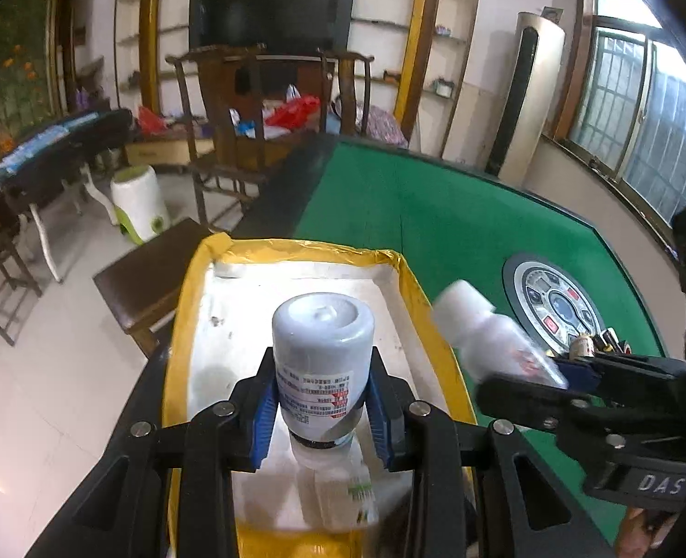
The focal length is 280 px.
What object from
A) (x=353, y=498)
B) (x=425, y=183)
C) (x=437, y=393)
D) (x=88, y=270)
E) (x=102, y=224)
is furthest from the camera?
(x=102, y=224)

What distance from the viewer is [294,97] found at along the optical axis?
176.6cm

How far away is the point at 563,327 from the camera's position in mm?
286

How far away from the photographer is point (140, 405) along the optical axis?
0.156 metres

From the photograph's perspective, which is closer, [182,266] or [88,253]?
[182,266]

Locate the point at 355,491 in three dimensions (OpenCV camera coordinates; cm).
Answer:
(0.9, 11.3, 12.2)

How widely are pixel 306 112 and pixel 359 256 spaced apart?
1836 mm

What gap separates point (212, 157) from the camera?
40.77 inches

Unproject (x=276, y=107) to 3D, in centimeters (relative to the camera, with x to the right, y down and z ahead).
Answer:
(-46.7, -127.3, 179.2)

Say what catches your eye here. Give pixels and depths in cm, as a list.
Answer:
- white labelled bottle [321,366]: 8.5 cm
- yellow-taped tray [289,251]: 23.6 cm

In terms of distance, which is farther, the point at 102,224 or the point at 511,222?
the point at 102,224

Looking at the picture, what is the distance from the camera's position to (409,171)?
1.724 feet

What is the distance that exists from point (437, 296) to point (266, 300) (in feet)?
0.572

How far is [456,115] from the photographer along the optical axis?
5.967ft

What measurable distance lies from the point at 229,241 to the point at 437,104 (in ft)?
7.123

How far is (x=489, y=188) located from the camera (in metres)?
0.560

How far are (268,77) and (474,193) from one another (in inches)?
77.12

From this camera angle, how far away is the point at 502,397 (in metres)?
0.093
